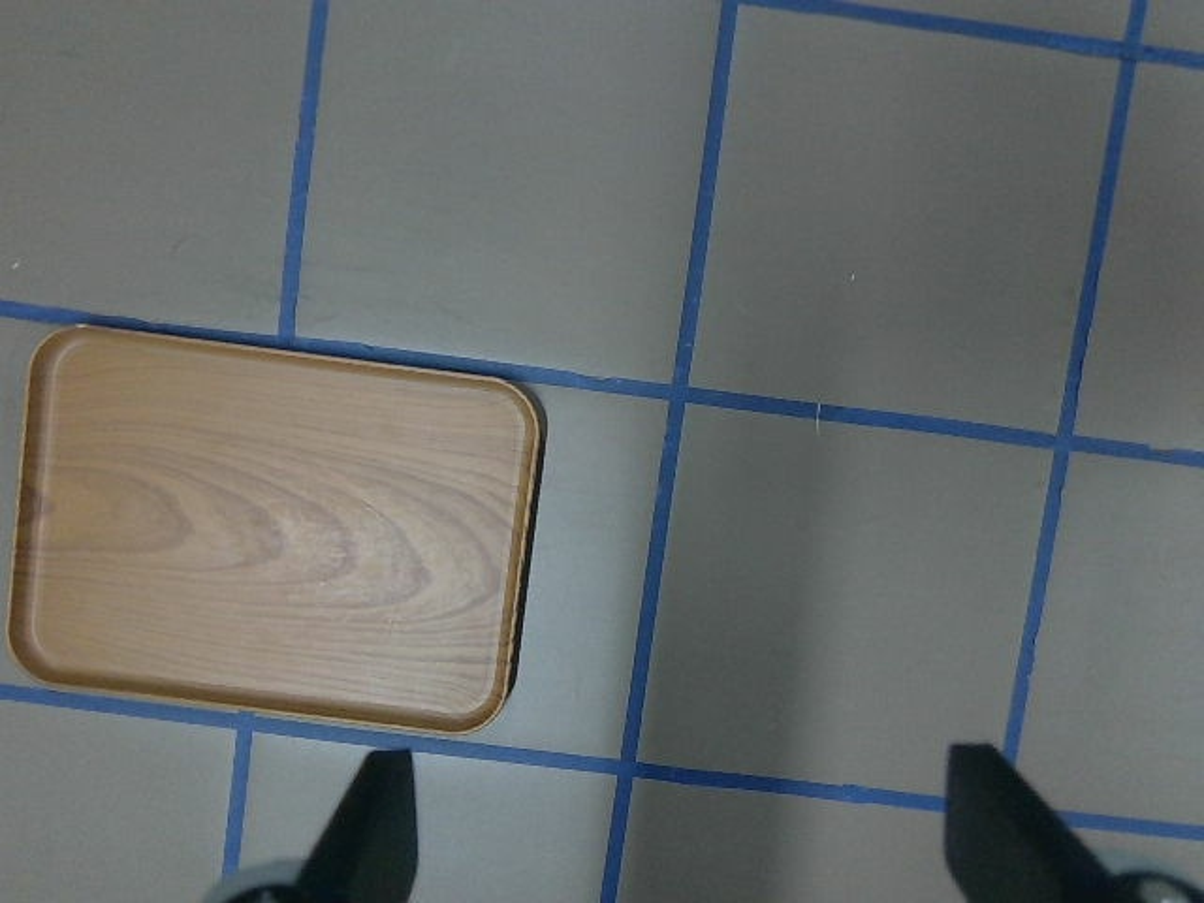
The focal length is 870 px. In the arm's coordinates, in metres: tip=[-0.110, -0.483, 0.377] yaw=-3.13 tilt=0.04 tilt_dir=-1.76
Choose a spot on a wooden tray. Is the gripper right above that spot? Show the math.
Wooden tray: pixel (283, 531)
Spot straight below the gripper: (622, 508)
Error right in the image ≈ -0.209 m
Error up in the image ≈ -0.013 m
Image right, in the arm's axes = (cos(yaw), sin(yaw)) = (cos(-3.13), sin(-3.13)) = (-1.000, -0.012)
Image up, in the arm's axes = (-sin(yaw), cos(yaw)) = (0.012, -1.000)
Move = error right * image right + error up * image up = -0.209 * (-1.000, -0.012) + (-0.013) * (0.012, -1.000) = (0.209, 0.016) m
Goal = tip + move = (-0.110, -0.483) + (0.209, 0.016) = (0.099, -0.467) m
Length of the move = sqrt(0.209^2 + 0.016^2) = 0.210 m
Lined up (within 0.02 m)? 0.210 >= 0.02, so no
